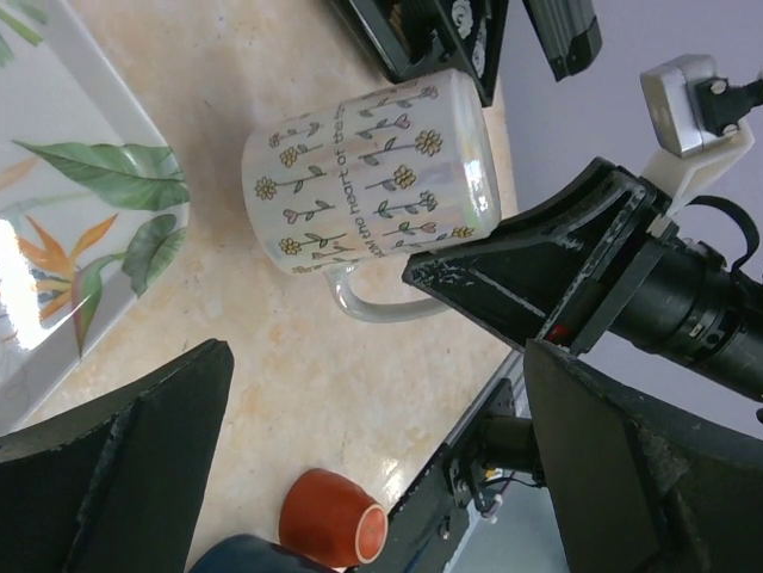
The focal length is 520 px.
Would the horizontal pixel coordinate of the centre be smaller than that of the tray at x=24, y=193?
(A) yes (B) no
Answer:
B
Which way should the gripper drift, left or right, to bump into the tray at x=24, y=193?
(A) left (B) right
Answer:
A
